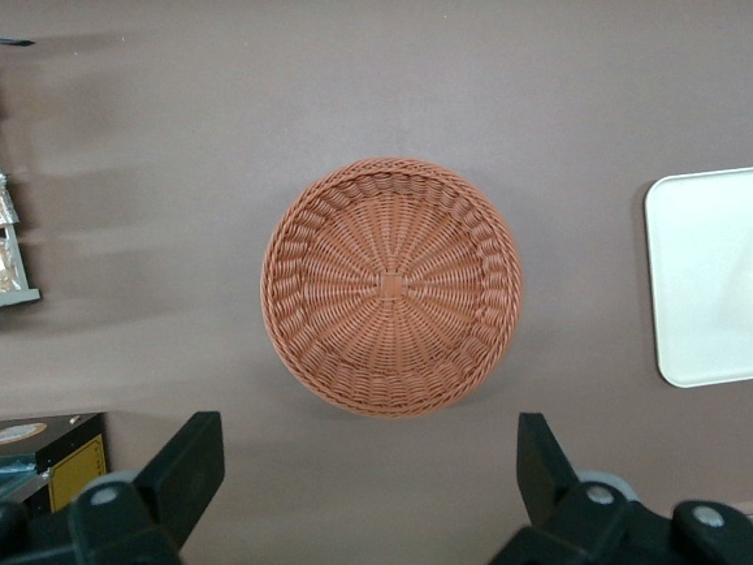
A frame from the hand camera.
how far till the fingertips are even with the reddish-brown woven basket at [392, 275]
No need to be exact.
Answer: 17 inches
